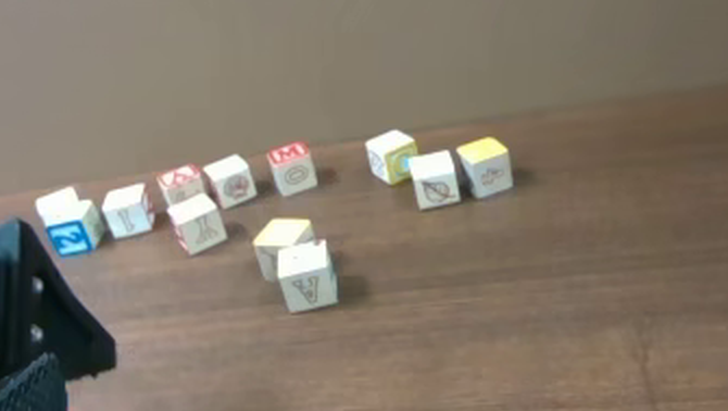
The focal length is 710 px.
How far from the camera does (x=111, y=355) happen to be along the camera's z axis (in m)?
0.32

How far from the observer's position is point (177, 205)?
1.747 ft

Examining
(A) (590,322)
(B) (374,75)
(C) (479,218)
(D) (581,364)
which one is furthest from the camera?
(B) (374,75)

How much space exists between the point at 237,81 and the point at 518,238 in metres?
0.31

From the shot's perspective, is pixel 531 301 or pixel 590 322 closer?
pixel 590 322

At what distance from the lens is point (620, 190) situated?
47.8 centimetres

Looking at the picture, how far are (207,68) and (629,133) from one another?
365 mm

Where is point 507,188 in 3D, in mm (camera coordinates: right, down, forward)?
(106, -13, 513)

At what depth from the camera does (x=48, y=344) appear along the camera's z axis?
0.28 metres

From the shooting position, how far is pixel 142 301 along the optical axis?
1.606 feet

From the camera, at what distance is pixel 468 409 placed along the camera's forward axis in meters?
0.34

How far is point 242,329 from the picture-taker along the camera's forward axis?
43.9 centimetres

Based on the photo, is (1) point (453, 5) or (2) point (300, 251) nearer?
(2) point (300, 251)

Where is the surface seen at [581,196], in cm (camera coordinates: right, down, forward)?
(15.1, -0.6, 48.0)

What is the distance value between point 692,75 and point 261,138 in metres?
0.39

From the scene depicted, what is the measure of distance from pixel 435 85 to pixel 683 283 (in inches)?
11.70

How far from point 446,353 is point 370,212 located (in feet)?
0.55

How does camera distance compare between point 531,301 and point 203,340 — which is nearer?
point 531,301

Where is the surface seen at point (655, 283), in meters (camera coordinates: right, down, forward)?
(0.163, 0.043, 0.389)

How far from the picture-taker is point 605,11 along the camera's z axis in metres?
0.56

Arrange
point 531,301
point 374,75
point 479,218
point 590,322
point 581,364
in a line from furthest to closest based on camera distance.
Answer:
point 374,75 > point 479,218 > point 531,301 > point 590,322 > point 581,364

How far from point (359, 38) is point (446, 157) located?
154 millimetres

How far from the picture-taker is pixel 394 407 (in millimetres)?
356
